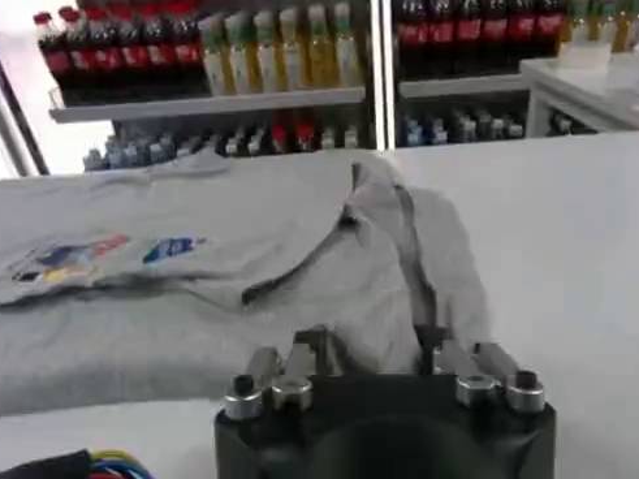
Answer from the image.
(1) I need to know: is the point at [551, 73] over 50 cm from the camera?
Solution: Yes
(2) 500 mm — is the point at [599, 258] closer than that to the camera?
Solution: Yes
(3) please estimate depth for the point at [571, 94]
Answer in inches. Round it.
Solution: ~29 in
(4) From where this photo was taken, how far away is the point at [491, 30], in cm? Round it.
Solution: ~110 cm
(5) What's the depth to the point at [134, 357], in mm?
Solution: ~236 mm
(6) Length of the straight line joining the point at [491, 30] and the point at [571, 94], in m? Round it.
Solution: ~0.46 m
